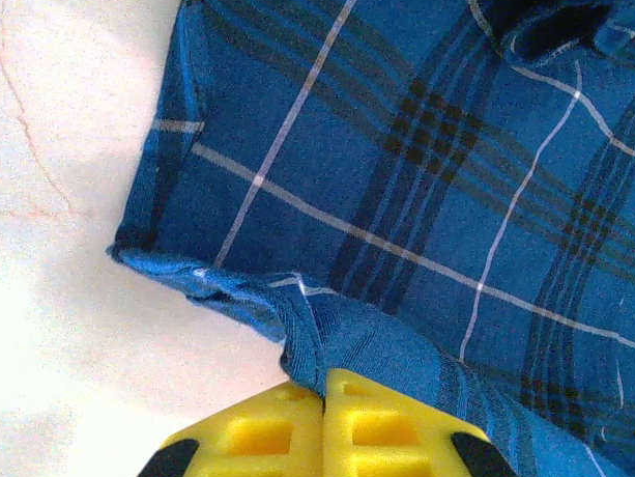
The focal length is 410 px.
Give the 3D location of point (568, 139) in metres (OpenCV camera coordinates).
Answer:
(0.134, -0.053, 0.217)

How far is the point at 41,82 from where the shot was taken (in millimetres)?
120

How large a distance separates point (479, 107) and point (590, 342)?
0.541 ft

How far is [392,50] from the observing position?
6.60 inches

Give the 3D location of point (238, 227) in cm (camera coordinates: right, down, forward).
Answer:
(-2.9, -0.4, 14.8)

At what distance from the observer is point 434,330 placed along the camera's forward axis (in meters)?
0.192

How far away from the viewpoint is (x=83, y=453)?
0.137 metres

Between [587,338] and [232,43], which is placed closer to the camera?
[232,43]

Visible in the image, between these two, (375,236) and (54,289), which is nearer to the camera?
(54,289)

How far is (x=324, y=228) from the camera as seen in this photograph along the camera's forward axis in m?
0.165

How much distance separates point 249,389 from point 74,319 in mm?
68

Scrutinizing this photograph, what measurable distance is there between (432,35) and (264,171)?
0.317 feet

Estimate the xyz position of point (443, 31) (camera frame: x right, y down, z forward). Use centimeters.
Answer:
(5.5, -9.0, 17.7)

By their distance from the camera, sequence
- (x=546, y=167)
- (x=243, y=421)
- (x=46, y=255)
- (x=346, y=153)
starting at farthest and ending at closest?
(x=546, y=167)
(x=346, y=153)
(x=46, y=255)
(x=243, y=421)

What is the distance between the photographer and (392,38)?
0.167 m

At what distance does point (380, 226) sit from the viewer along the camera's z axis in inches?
6.91

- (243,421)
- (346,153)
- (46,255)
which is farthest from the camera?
(346,153)

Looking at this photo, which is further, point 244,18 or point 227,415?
point 244,18

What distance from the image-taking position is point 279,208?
0.155 meters

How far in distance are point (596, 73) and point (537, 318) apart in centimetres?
13.7

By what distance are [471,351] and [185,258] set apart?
15.1cm

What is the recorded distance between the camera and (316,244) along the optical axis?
164mm

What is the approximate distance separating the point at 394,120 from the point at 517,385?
15.6 cm
